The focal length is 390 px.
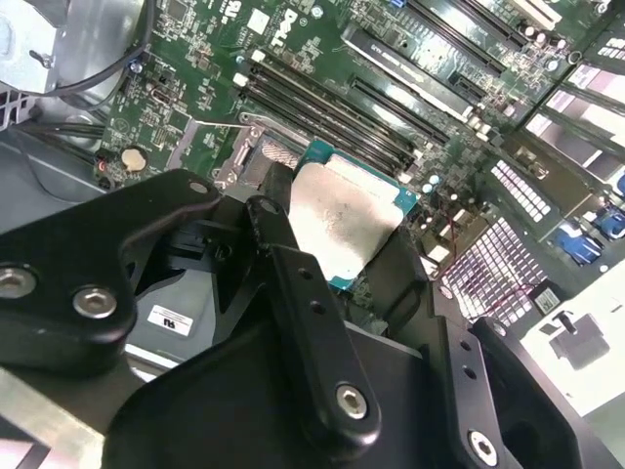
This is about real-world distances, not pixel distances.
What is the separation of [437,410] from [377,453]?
0.059 ft

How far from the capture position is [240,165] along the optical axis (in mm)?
327

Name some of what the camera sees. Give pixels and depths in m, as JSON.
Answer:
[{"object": "cpu", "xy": [344, 216], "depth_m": 0.143}]

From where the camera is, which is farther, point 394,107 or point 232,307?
point 394,107

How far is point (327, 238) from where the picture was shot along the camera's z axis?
0.148 meters

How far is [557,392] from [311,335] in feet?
0.227

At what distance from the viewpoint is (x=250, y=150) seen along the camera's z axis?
32.0cm

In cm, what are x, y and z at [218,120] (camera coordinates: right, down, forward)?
(-7.5, -9.0, 31.1)

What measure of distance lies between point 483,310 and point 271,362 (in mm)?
246

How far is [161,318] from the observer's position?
277 millimetres

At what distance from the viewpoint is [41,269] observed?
6.0cm

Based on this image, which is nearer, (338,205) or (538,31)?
(338,205)

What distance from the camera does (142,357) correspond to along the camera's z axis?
0.242 meters

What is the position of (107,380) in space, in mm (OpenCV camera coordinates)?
(-32, 23, 60)

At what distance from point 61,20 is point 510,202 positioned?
30.6cm

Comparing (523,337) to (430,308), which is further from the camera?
(523,337)

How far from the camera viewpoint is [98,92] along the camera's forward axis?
31.6cm

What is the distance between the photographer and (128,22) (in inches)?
11.30
